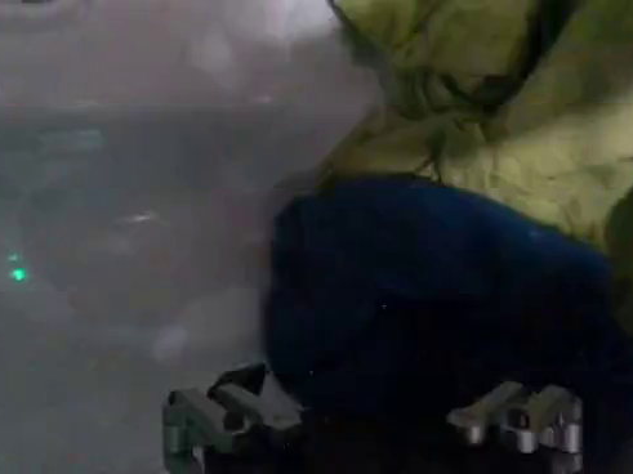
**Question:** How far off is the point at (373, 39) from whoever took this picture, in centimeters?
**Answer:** approximately 21.7cm

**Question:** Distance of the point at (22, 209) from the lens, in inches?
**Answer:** approximately 8.0in

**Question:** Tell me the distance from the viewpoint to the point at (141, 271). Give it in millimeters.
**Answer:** approximately 220mm

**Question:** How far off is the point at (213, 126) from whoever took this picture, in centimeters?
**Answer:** approximately 21.6cm

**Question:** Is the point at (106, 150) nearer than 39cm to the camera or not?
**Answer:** yes

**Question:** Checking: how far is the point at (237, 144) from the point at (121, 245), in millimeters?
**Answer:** approximately 76mm

